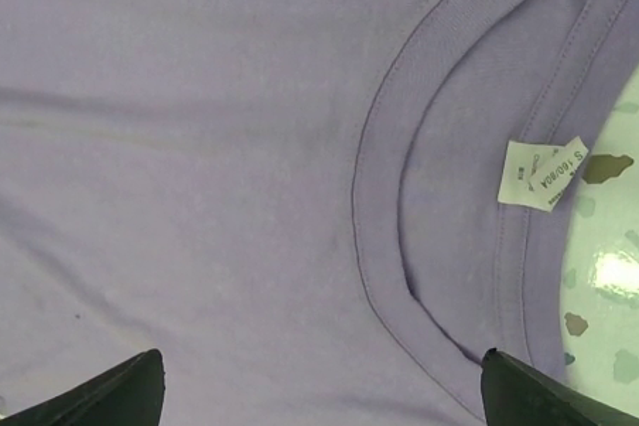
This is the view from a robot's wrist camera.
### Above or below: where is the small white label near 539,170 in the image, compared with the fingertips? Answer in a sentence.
The small white label near 539,170 appears above the fingertips in the image.

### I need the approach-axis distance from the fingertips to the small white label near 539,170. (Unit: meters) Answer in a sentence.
In the gripper's forward direction, the gap from the tips to the small white label near 539,170 measures 0.090 meters.

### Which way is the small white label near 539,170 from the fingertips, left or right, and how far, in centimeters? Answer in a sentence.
The side-to-side move that centers the gripper on the small white label near 539,170 is 8.3 centimeters right.

